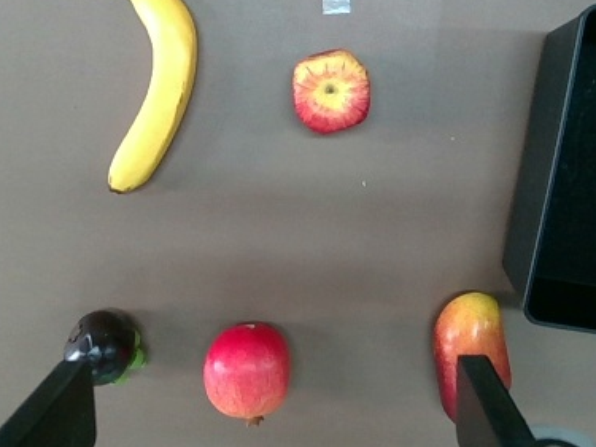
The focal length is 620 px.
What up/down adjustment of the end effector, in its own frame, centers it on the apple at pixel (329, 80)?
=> For the arm to point straight at the apple at pixel (329, 80), its up/down shift in the end effector's frame is 8.0 cm up.
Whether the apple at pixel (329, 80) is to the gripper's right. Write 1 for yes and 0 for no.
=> 1
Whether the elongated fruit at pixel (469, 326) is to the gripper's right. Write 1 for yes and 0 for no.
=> 1
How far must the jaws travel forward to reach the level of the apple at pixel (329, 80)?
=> To be level with the apple at pixel (329, 80), the gripper must still advance 33.4 cm.
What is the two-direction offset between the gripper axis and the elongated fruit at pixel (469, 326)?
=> To center the elongated fruit at pixel (469, 326) on the tool axis, the gripper moves 14.1 cm to the right and 13.2 cm down.
